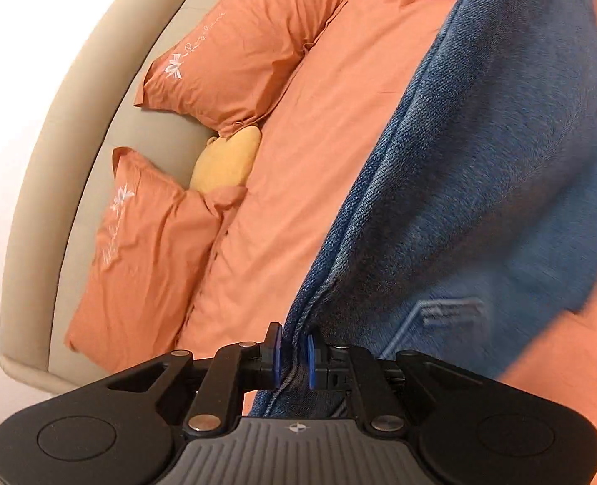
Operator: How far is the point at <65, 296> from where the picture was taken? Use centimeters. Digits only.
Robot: 92.1
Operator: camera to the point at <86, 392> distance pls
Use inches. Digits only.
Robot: 2.4
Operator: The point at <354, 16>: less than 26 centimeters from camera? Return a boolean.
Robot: False
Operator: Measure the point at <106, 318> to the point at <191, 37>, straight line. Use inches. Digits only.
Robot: 34.7
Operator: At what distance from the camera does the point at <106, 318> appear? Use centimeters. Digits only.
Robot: 77.7
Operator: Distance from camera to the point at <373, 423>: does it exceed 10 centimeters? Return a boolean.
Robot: False
